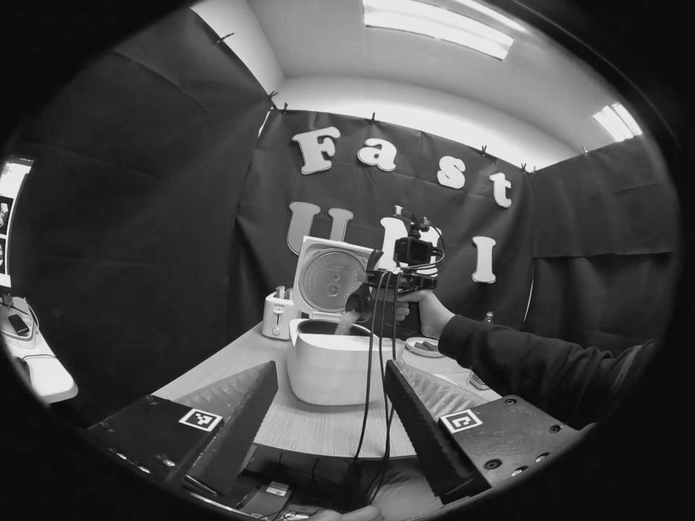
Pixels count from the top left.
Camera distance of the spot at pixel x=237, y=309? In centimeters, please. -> 100.0 cm
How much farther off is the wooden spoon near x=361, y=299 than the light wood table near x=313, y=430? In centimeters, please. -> 14.8 cm
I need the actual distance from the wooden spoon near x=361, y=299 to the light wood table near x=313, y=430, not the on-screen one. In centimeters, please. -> 30.2 cm
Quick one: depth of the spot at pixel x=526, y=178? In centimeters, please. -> 120.5 cm
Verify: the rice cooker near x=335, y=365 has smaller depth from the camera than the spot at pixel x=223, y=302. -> yep
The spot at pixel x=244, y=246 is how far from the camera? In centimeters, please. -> 101.7 cm
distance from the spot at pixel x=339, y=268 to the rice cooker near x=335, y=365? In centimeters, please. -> 31.9 cm
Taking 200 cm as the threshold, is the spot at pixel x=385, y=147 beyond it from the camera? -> nope
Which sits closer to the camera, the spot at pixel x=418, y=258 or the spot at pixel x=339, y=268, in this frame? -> the spot at pixel x=418, y=258
